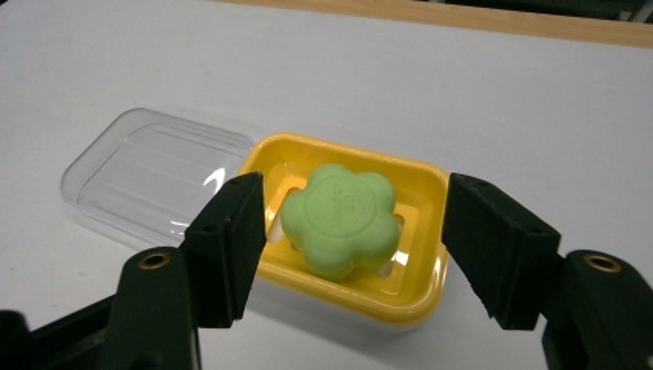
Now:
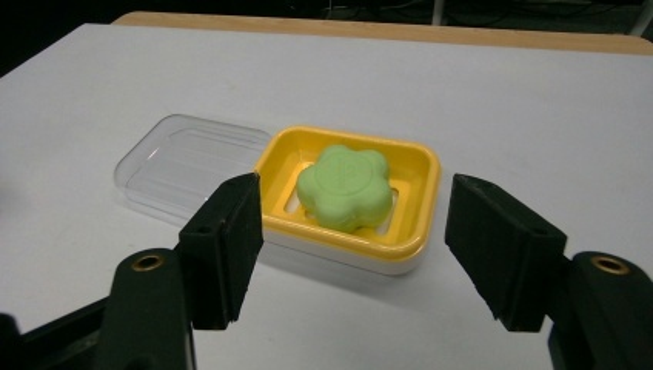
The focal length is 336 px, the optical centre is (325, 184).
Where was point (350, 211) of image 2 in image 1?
[347, 258]
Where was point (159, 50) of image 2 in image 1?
[124, 20]
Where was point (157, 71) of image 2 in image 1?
[121, 48]
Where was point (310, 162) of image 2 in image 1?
[299, 179]
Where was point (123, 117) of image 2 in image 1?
[79, 106]
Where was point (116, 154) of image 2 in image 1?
[68, 154]
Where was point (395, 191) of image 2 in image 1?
[399, 219]
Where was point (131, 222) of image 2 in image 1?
[84, 244]
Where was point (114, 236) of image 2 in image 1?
[62, 262]
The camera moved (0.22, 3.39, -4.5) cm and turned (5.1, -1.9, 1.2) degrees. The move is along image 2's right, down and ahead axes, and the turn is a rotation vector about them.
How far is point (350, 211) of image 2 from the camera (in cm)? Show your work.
Same point in image 1: (347, 258)
Lens distortion: small
Corrected for the turn = (347, 258) rotated by (-5.1, 1.9, -1.2) degrees = (361, 290)
Parallax in y = 290 − 211 = 79 px
Pixels from centre = 290 − 184 = 106 px
Depth = (focal length × move down − pixels from centre × move ahead) / parallax = (336 × 3.39 − 106 × (-4.5)) / 79 = (1139.04 − (-477)) / 79 = 1616.04 / 79 = 20.5 cm
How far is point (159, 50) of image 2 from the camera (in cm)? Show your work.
Same point in image 1: (124, 20)
Lens distortion: small
Corrected for the turn = (124, 20) rotated by (-5.1, 1.9, -1.2) degrees = (143, 62)
Parallax in x = 143 − 159 = -16 px
Pixels from centre = 143 − 325 = -182 px
Depth = (focal length × move right − pixels from centre × move ahead) / parallax = (336 × 0.22 − (-182) × (-4.5)) / (-16) = (73.92 − 819) / (-16) = -745.08 / (-16) = 46.6 cm
